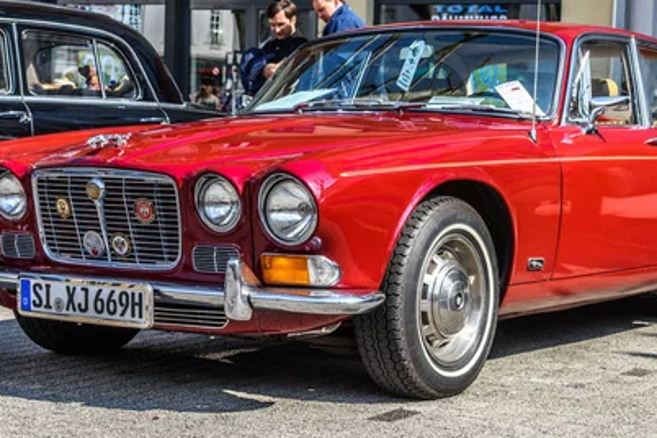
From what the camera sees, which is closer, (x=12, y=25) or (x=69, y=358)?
(x=69, y=358)

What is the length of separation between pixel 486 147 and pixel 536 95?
772mm

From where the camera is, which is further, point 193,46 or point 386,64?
point 193,46

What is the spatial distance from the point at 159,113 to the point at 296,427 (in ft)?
15.7

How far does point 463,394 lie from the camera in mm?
5715

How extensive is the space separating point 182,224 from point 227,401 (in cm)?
73

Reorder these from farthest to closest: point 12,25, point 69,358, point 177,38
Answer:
point 177,38 → point 12,25 → point 69,358

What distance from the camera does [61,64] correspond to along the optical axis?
916cm

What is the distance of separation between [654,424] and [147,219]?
202cm

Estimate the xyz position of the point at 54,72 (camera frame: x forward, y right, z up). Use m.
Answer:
(9.17, -1.74, 0.93)

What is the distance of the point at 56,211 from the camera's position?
572 cm

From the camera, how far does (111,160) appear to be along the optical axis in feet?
18.0

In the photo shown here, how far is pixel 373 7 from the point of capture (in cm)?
1923

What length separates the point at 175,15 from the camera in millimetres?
20802

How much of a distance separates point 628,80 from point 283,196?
2.63 meters

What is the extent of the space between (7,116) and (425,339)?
4.10 m

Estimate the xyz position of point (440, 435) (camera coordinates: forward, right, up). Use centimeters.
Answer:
(497, 39, -75)

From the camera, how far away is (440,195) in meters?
5.58

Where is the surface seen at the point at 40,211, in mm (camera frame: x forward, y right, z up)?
(5759, -1148, 30)

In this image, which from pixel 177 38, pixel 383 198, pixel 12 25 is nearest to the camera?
pixel 383 198

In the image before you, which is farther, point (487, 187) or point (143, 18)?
point (143, 18)

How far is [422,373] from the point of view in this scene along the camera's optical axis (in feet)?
17.7

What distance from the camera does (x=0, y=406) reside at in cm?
542
